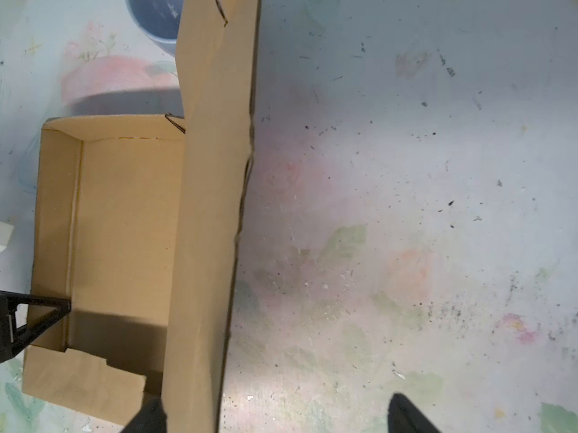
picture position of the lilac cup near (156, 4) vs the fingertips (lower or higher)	Higher.
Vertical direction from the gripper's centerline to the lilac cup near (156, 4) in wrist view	Up.
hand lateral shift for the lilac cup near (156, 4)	Left by 0.114 m.
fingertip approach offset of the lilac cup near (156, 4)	0.295 m.
